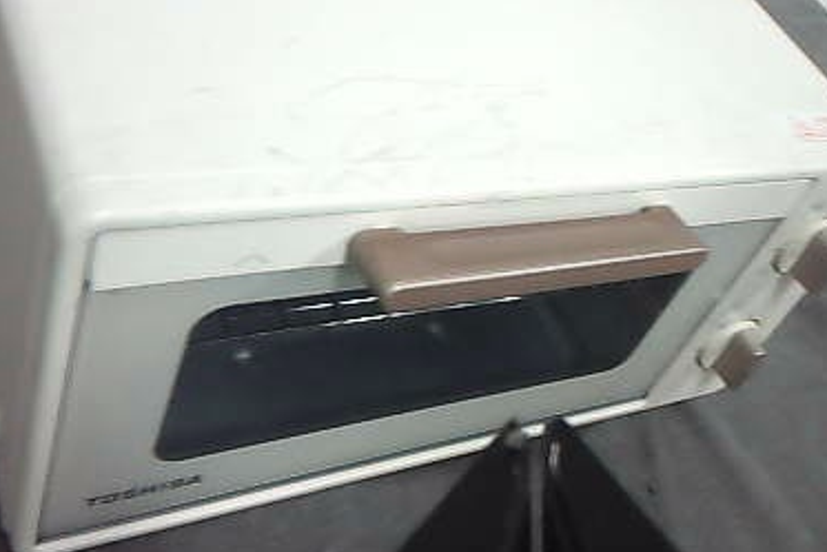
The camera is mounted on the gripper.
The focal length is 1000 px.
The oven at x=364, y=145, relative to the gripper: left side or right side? Left.
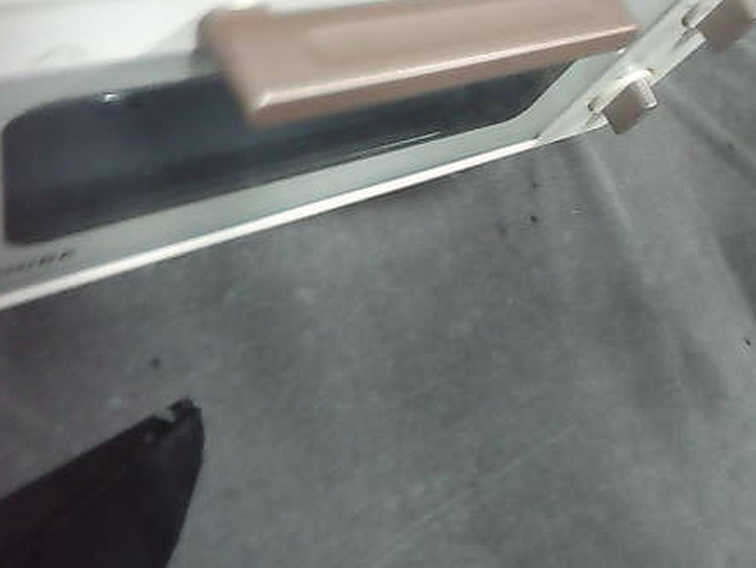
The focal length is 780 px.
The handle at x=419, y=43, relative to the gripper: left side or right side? Left.
